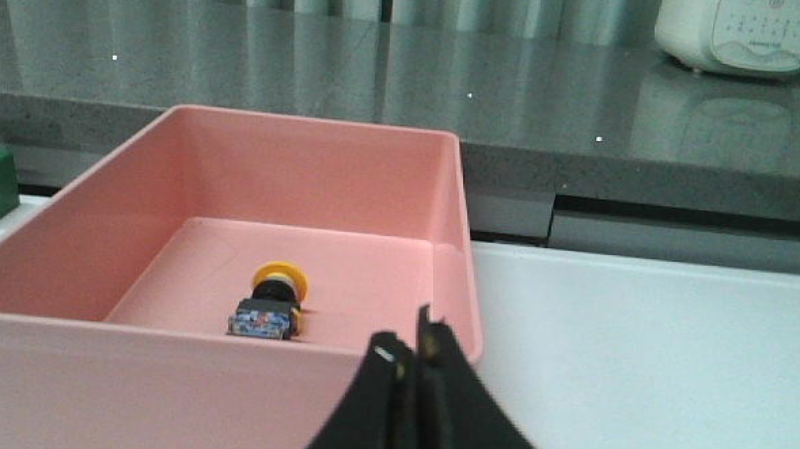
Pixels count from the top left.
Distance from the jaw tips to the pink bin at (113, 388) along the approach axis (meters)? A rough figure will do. about 0.15 meters
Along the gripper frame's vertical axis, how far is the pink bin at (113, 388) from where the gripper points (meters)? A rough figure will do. down by 0.11 meters
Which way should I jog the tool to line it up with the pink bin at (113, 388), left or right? left
